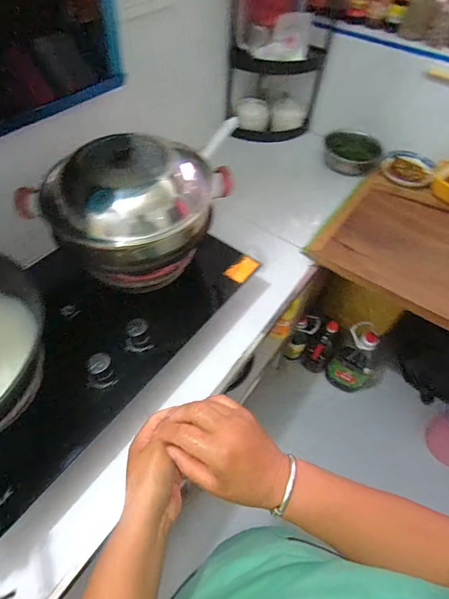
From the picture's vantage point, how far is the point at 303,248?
100.6 cm

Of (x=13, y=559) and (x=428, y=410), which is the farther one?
(x=428, y=410)

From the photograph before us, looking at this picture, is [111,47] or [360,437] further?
[360,437]

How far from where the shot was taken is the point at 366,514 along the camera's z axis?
32.7cm

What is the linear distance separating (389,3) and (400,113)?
0.337m

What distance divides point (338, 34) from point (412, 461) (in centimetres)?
179.5

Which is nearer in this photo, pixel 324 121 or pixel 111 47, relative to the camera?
pixel 111 47

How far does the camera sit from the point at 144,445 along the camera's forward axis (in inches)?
14.40

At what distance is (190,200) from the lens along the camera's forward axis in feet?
2.105

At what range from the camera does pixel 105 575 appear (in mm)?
301

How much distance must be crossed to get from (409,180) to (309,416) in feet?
3.874

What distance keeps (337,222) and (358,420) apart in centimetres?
116.5

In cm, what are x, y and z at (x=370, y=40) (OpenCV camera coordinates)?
(48.0, -85.5, 113.6)

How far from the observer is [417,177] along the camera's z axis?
1175 mm

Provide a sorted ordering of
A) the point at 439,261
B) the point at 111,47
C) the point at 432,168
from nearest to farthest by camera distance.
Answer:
1. the point at 111,47
2. the point at 439,261
3. the point at 432,168

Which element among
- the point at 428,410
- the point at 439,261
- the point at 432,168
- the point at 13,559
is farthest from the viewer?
the point at 428,410

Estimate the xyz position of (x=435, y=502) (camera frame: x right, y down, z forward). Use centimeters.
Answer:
(97.1, 93.4, 158.3)

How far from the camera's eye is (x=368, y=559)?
306 millimetres

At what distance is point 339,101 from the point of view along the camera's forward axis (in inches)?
52.19

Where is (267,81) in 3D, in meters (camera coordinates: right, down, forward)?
(0.157, -0.786, 1.243)

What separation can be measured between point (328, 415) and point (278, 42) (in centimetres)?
160.1

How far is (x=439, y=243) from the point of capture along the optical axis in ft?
3.455

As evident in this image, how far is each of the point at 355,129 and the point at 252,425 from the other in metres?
1.368
